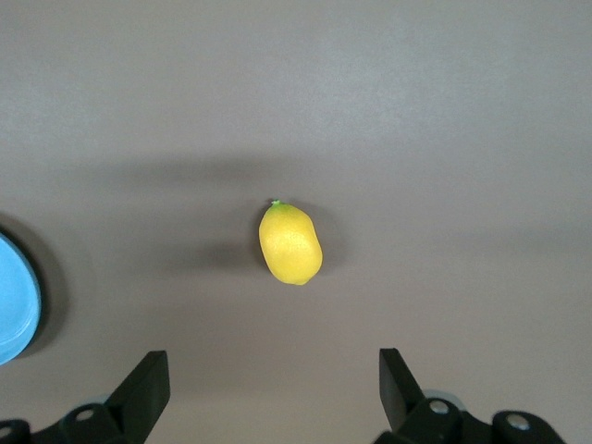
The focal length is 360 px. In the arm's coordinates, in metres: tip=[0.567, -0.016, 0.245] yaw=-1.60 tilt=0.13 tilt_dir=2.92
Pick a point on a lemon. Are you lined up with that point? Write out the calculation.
Lemon: pixel (289, 244)
Spot straight below the gripper: (289, 236)
Error right in the picture ≈ 0.000 m
Error up in the picture ≈ -0.008 m
Picture right, in the arm's axes = (cos(yaw), sin(yaw)) = (cos(-1.60), sin(-1.60)) = (-0.029, -1.000)
Picture up, in the arm's axes = (-sin(yaw), cos(yaw)) = (1.000, -0.029)
Move = error right × picture right + error up × picture up = 0.000 × (-0.029, -1.000) + (-0.008) × (1.000, -0.029) = (-0.008, 0.000) m
Target = tip + move = (0.567, -0.016) + (-0.008, 0.000) = (0.559, -0.016) m
Distance to move = √((-0.008)² + 0.000²) = 0.008 m
Lined up (within 0.02 m)? 0.008 < 0.02, so yes
